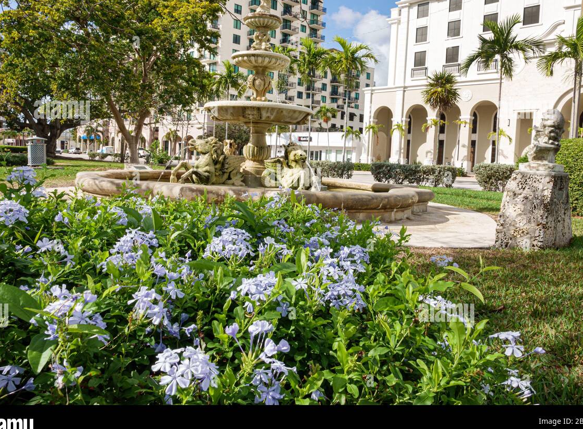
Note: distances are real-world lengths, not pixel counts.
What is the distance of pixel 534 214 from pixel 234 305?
5.61m

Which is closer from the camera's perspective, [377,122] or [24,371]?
[24,371]

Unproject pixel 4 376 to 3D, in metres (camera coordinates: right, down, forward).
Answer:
(-0.68, 0.38, 1.03)

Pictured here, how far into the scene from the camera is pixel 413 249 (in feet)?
18.3

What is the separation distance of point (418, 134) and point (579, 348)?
43.4 metres

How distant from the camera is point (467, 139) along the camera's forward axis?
3691 cm

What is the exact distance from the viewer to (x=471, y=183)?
25767 millimetres

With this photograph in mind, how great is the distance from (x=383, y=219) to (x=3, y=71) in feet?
75.8

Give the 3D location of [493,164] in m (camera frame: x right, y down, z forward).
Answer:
(8.47, -2.10, 17.89)

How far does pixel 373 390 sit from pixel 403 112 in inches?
1652

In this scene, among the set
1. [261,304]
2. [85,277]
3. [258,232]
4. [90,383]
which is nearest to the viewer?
[90,383]

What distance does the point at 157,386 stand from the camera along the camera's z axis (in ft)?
3.52

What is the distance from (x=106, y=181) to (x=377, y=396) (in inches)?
264

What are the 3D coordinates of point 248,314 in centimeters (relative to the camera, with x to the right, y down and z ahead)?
(-12, 29, 126)

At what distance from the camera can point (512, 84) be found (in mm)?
32805

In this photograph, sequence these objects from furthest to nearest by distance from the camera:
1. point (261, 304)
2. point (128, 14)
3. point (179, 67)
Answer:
point (179, 67) > point (128, 14) > point (261, 304)

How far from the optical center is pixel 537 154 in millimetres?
6163

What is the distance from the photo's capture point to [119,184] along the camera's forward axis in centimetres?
683

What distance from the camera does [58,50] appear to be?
18852 mm

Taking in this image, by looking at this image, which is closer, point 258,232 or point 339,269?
point 339,269

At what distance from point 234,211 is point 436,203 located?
1046cm

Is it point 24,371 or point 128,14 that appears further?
point 128,14

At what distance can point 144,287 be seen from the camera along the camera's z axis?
1.15 m
